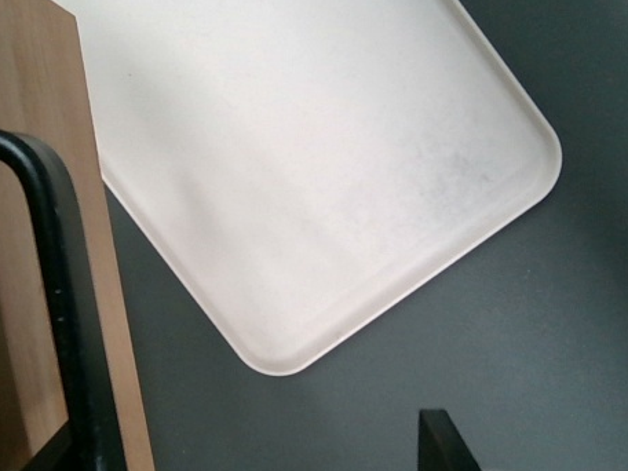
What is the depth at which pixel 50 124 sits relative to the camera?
0.629 feet

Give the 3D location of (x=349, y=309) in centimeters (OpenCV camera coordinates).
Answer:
(2.6, 5.4, 39.3)

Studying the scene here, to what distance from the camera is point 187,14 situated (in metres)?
0.373

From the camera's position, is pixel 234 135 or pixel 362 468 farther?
pixel 362 468

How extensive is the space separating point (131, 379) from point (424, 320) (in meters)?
0.230

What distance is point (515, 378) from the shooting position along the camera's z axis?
0.394 m

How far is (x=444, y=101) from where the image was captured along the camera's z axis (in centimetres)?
37.4

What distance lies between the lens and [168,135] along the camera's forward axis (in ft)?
1.258

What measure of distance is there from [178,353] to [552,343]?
0.912 ft

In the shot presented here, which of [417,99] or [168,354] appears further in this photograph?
[168,354]

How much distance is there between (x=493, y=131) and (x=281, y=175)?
0.152 metres

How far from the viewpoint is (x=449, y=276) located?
0.388 meters

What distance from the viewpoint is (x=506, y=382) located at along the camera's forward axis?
39.5cm

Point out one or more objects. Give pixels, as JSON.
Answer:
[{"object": "long black wire handle", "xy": [70, 294]}]

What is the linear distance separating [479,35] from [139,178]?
0.848 ft

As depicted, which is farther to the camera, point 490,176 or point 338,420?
point 338,420

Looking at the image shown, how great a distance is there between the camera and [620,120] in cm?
37.1

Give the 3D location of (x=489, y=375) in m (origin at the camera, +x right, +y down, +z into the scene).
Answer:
(0.129, 0.103, 0.395)
